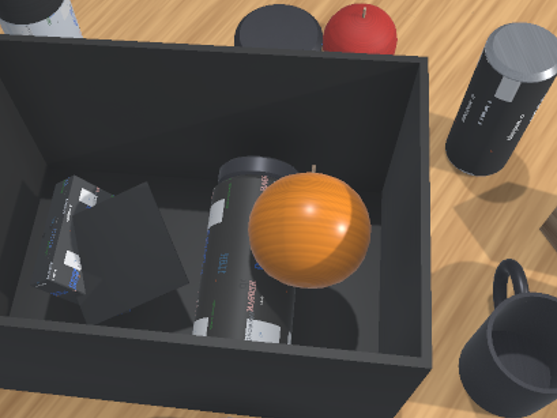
The tile seen at (x=124, y=255) sits 0.503m from the camera.
Comparing how far the point at (x=120, y=206) and the point at (x=353, y=354) are from the camera, the farther is the point at (x=120, y=206).
In this image, the depth of the point at (x=116, y=267) is roughly 0.502m.
From where the picture was taken, the point at (x=96, y=21) is about 0.689m away.
The picture puts the point at (x=300, y=399) at a depth of 0.449m.
In this image, the depth of the point at (x=293, y=117) is roughly 0.513m.
The point at (x=49, y=391) sits 0.508m from the camera.
